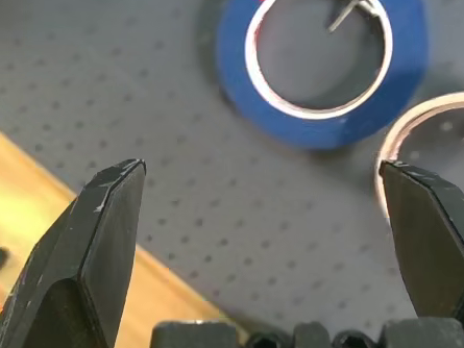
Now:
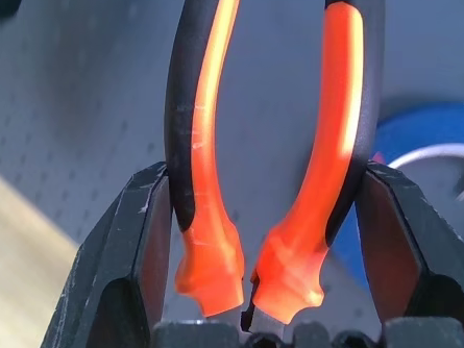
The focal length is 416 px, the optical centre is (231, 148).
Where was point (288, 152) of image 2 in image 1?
[189, 5]
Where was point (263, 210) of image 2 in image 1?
[168, 68]
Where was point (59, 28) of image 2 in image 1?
out of view
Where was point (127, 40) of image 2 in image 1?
out of view
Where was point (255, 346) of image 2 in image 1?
on the gripper
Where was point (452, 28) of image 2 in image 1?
out of view
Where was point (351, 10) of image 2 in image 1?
out of view
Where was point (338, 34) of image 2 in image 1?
out of view
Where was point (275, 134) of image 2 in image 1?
out of view
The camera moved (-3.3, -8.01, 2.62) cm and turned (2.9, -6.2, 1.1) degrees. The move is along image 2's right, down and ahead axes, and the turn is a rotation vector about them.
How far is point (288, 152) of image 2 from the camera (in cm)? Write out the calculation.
Match in image 1: (189, 5)
Lens distortion: small
Without the rotation = (189, 5) rotated by (-2.9, 6.2, -1.1) degrees = (232, 29)
Shift in y = 29 - 152 = -123 px
Pixels from centre = 29 - 148 = -119 px
Depth = (focal length × move down - pixels from centre × move ahead) / shift = (416 × (-8.01) - (-119) × 2.62) / (-123) = (-3332.16 - (-311.78)) / (-123) = -3020.38 / (-123) = 24.6 cm
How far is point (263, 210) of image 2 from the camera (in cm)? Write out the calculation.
Match in image 1: (168, 68)
Lens distortion: small
Without the rotation = (168, 68) rotated by (-2.9, 6.2, -1.1) degrees = (213, 91)
Shift in y = 91 - 210 = -119 px
Pixels from centre = 91 - 148 = -57 px
Depth = (focal length × move down - pixels from centre × move ahead) / shift = (416 × (-8.01) - (-57) × 2.62) / (-119) = (-3332.16 - (-149.34)) / (-119) = -3182.82 / (-119) = 26.7 cm
